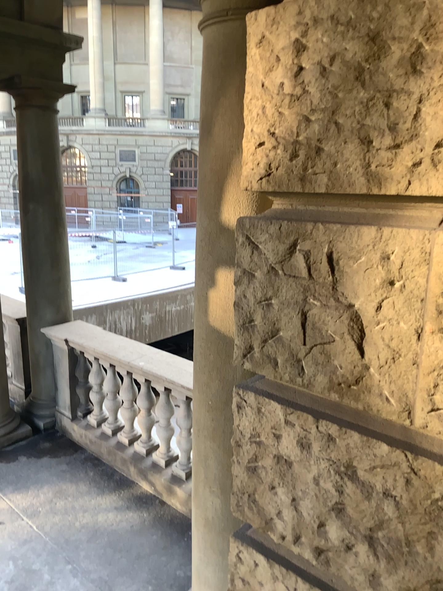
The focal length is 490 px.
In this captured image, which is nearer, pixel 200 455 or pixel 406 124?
pixel 406 124

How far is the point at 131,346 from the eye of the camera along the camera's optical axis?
396cm

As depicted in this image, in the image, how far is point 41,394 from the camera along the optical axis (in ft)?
15.9

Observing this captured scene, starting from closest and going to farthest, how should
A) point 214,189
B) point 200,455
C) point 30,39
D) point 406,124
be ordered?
point 406,124 < point 214,189 < point 200,455 < point 30,39

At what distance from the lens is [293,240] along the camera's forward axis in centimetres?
126

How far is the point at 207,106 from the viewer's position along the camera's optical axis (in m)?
1.89

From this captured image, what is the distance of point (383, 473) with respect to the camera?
1181 millimetres

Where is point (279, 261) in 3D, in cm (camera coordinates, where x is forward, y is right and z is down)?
(129, 15, -7)

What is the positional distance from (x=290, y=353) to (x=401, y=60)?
0.74 meters

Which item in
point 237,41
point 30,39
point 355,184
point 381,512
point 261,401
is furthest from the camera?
point 30,39

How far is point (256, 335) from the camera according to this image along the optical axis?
1.37 meters

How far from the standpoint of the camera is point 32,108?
4156 millimetres

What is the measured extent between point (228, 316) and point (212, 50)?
3.32 ft

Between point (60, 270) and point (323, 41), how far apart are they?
3857 millimetres

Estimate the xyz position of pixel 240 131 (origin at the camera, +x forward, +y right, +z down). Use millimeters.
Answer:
(1801, 71, -579)

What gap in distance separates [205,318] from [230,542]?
2.73 ft

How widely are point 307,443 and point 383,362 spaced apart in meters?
0.35

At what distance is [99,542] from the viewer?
10.4 ft

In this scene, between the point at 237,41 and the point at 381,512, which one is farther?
the point at 237,41

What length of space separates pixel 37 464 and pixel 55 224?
2.09 metres

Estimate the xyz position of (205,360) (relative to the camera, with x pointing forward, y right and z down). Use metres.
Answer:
(2.08, -0.06, 0.30)

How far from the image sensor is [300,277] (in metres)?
1.25

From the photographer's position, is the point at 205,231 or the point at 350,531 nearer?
the point at 350,531
